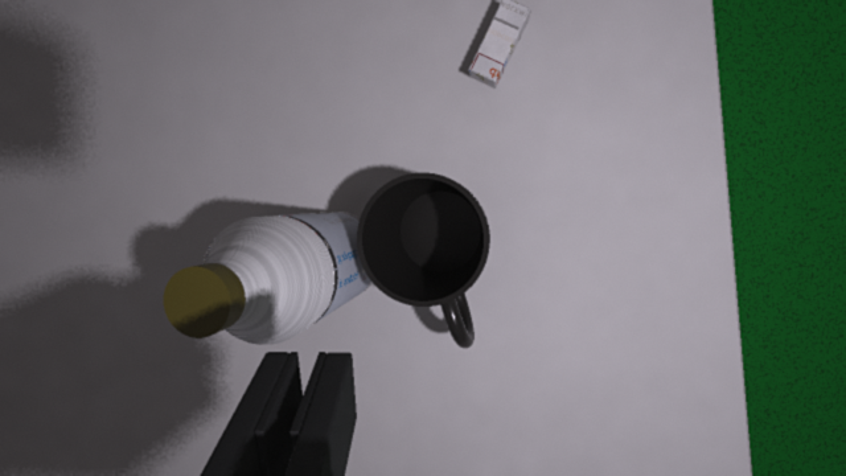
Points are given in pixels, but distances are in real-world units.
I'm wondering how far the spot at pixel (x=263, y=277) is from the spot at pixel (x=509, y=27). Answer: about 234 mm
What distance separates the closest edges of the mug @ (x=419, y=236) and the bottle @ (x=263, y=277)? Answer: about 8 mm
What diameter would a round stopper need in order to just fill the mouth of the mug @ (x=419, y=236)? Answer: about 71 mm
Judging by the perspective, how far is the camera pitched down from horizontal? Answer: about 80 degrees
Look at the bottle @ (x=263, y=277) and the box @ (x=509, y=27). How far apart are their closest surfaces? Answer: about 131 mm
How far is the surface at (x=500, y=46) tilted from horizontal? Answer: about 0 degrees
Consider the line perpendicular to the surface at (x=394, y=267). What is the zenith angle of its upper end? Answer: about 86 degrees
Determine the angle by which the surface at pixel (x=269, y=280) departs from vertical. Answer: about 29 degrees
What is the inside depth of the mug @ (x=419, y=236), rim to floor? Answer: about 86 mm
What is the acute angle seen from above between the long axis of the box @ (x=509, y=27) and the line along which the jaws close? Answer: about 63 degrees
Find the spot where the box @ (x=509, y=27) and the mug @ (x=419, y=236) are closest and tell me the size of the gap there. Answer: about 75 mm
